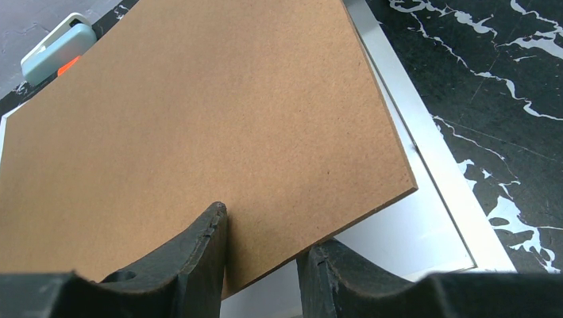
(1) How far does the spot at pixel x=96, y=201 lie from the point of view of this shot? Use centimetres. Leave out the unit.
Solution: 23.8
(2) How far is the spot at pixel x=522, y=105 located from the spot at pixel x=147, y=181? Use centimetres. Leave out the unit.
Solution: 23.2
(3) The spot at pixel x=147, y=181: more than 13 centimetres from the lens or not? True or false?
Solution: true
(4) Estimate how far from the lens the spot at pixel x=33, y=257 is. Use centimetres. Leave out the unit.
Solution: 27.1
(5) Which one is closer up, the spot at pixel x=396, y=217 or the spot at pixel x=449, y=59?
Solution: spot at pixel x=396, y=217
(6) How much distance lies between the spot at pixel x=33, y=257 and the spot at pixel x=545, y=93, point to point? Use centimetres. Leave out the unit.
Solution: 38.8
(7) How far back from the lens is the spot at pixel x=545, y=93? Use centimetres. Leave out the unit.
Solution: 21.0
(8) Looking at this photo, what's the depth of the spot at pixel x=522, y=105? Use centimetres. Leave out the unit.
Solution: 21.2
